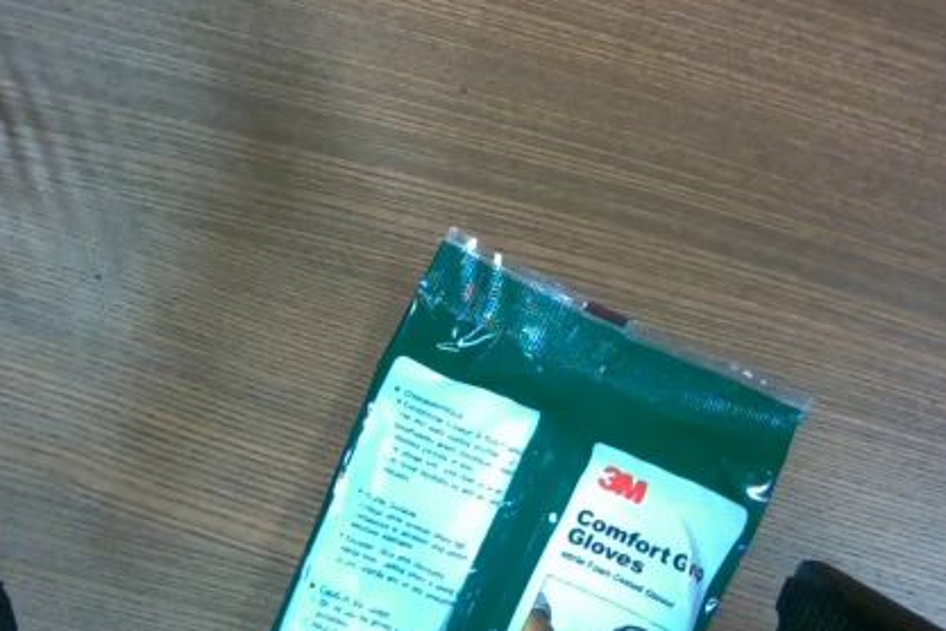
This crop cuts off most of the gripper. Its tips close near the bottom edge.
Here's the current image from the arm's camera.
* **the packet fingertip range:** 156mm
